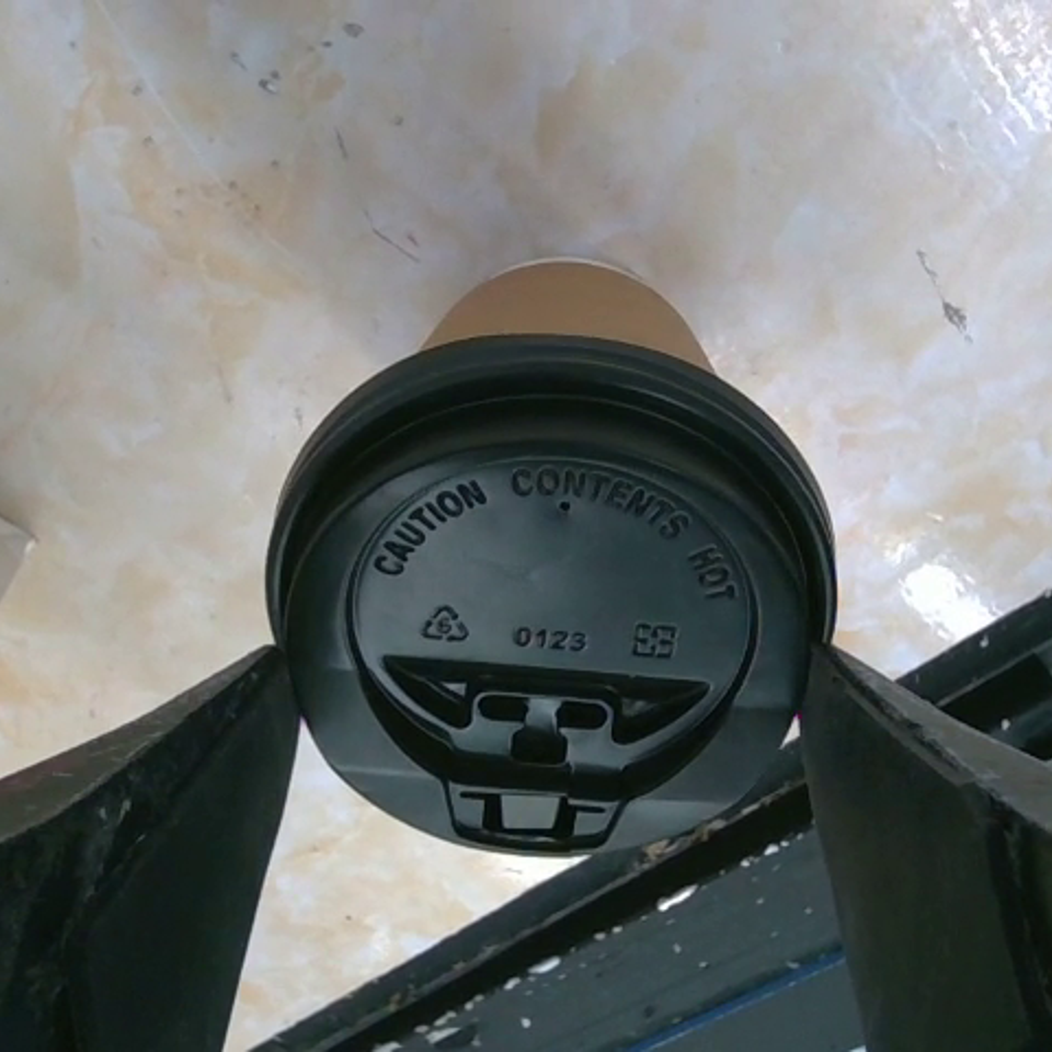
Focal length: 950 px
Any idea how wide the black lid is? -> 8.1 cm
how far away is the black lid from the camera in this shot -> 13.3 cm
